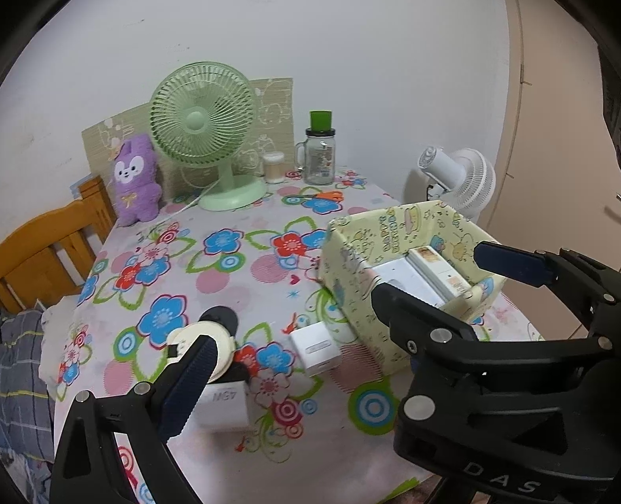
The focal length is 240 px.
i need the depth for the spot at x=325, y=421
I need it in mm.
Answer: about 185mm
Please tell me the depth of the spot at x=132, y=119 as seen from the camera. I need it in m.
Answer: about 0.428m
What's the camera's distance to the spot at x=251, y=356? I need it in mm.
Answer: about 243mm
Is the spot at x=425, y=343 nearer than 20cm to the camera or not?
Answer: yes
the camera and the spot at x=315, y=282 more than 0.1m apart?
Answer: yes
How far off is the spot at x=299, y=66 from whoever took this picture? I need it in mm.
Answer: about 516mm
